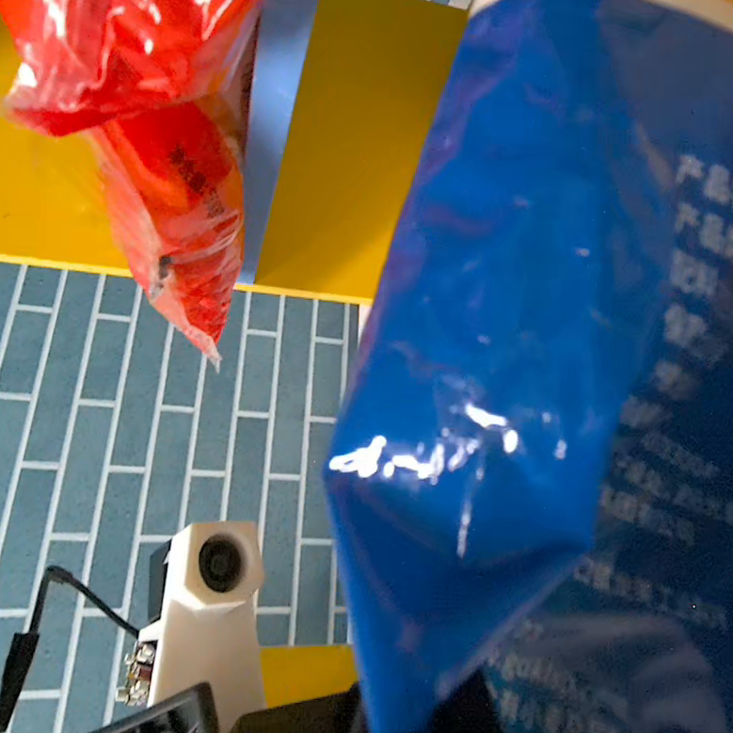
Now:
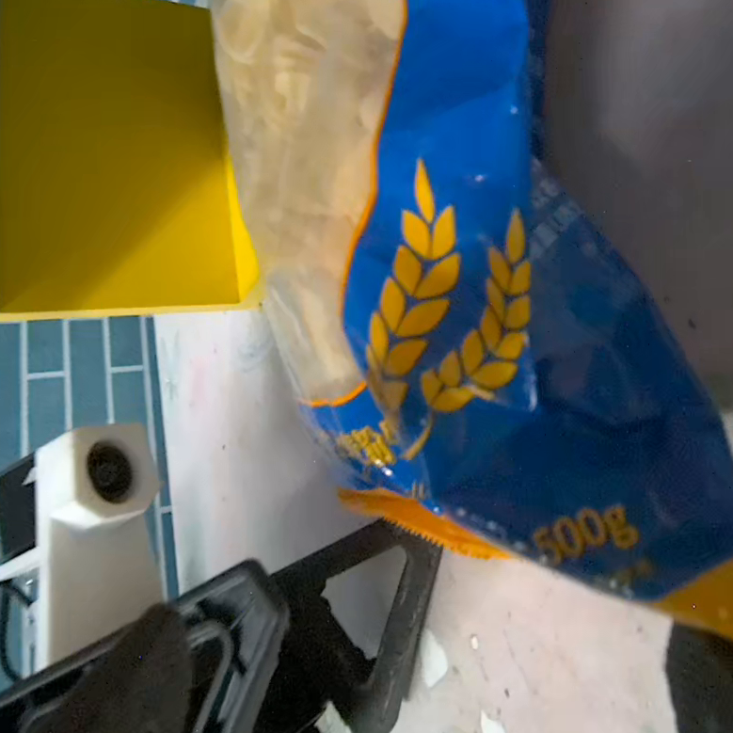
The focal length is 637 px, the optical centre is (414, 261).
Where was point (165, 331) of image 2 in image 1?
[364, 316]
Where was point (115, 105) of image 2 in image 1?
[374, 101]
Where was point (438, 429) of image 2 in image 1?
moved
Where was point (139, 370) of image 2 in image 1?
[339, 344]
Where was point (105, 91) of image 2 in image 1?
[368, 86]
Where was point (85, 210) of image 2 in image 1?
[337, 199]
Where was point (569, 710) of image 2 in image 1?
out of view
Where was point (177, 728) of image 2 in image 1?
on the gripper
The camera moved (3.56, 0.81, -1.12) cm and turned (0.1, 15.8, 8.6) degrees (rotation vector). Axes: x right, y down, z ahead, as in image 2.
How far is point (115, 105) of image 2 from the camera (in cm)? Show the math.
Same point in image 1: (374, 101)
Lens distortion: small, but non-square pixels can throw off triangulation
Depth: about 37.3 cm
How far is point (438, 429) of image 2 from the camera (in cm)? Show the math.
Same point in image 1: it moved, so can't triangulate
Depth: about 8.7 cm
